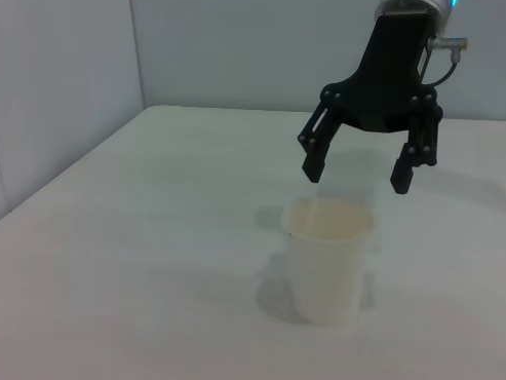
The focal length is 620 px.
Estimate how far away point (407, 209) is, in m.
0.663
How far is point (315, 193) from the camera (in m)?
0.700
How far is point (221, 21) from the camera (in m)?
0.917
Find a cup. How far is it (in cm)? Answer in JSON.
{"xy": [327, 265], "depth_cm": 45.1}
